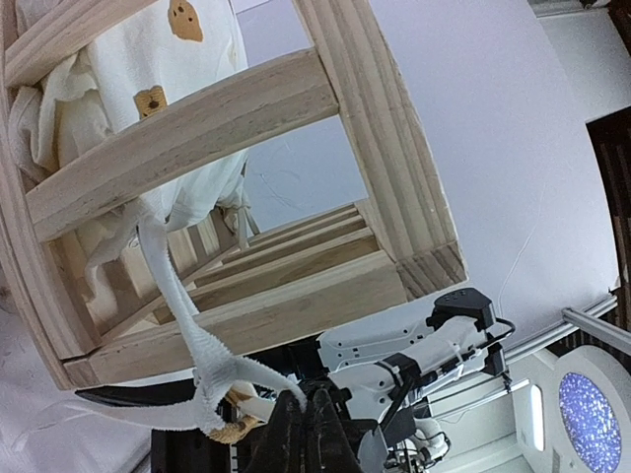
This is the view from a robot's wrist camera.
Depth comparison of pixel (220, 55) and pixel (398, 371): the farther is pixel (398, 371).
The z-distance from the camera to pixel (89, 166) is 117 mm.
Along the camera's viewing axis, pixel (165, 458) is 182 mm out.
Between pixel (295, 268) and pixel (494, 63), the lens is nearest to pixel (295, 268).
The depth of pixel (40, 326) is 133 mm.
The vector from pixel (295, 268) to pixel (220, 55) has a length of 158 mm.
